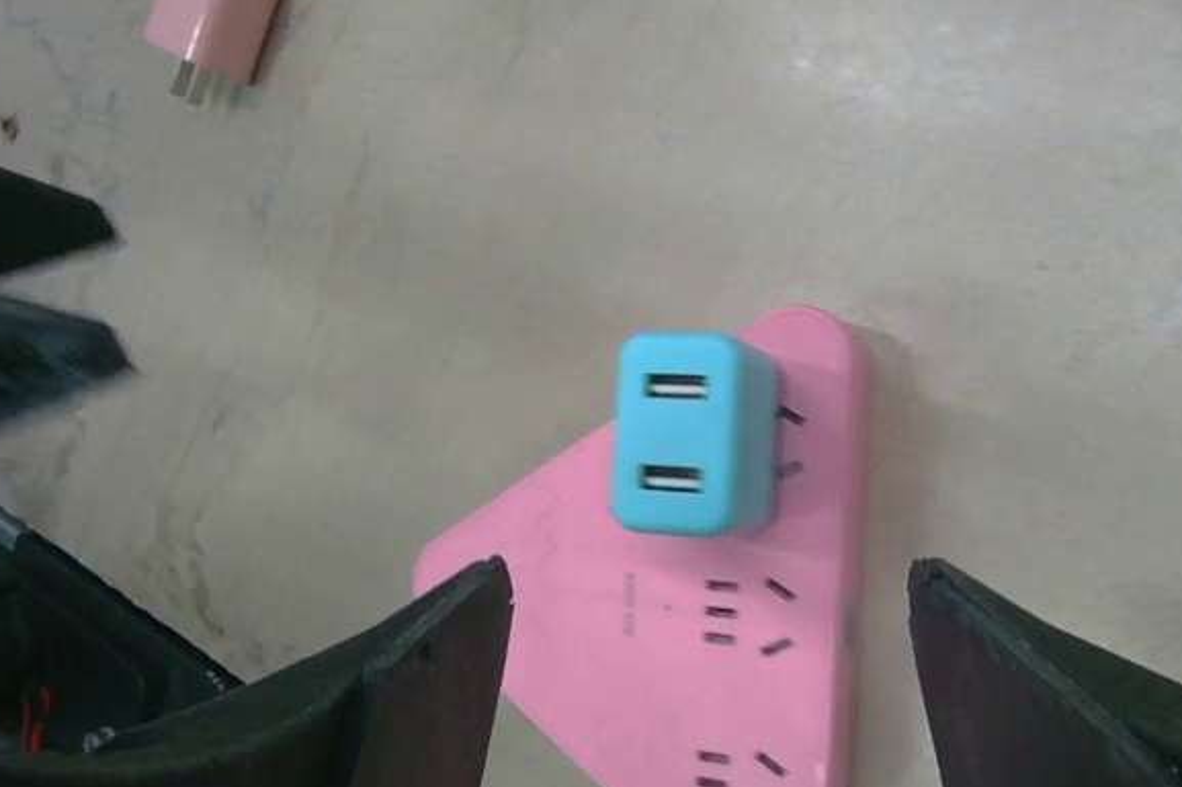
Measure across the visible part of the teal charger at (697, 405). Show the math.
Actual size ≈ 3.9 cm
Opposite edges: (690, 536), (701, 333)
Size in pixels = √((701 − 690)² + (536 − 333)²) = 203 px
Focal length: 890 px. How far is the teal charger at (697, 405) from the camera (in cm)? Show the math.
Depth = focal length × actual size ÷ size in pixels = 890 × 3.9 ÷ 203 = 17.1 cm
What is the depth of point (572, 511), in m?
0.23
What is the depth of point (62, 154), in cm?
41.9
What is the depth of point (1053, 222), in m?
0.22
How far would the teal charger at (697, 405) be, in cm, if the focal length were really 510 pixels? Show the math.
Depth = focal length × actual size ÷ size in pixels = 510 × 3.9 ÷ 203 = 9.8 cm
